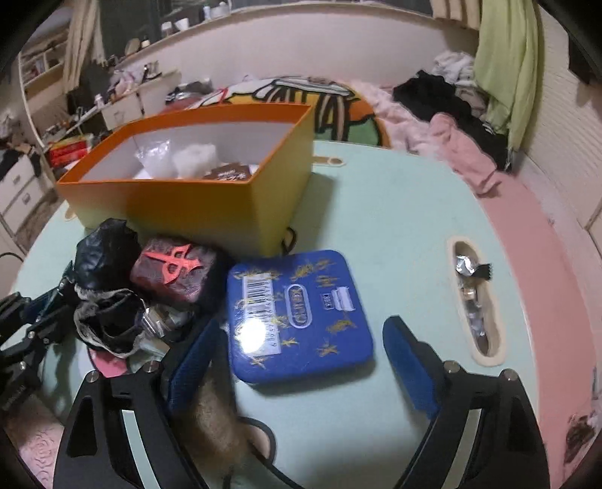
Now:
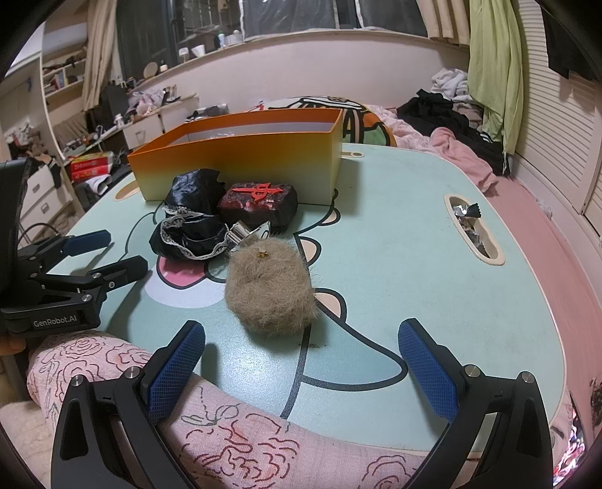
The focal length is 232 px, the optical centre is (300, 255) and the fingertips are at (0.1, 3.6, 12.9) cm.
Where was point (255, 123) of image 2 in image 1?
[206, 123]
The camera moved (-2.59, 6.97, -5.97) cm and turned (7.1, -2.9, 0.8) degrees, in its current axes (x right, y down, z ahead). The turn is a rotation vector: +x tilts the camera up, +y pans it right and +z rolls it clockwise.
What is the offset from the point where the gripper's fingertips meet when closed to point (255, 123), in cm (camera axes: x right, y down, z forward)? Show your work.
In image 1: (206, 123)
Lens distortion: large, but it has little effect on this depth
Without the rotation = (206, 123) rotated by (-7.1, 2.9, -0.8) degrees = (223, 162)
Disparity in y = 162 - 123 = 39 px
Pixels from centre = 162 - 255 = -93 px
Depth = (focal length * move down - pixels from centre * move ahead) / disparity = (232 * 6.97 - (-93) * (-5.97)) / 39 = (1617.04 - 555.21) / 39 = 1061.83 / 39 = 27.2 cm
Right of the camera: about -6.1 cm
Down from the camera: about -17.7 cm
From the fingertips = (right, down, depth) - fingertips = (-6.1, -17.7, 27.2) - (0.1, 3.6, 12.9) = (-6.2, -21.3, 14.3) cm
Between the fingers? no
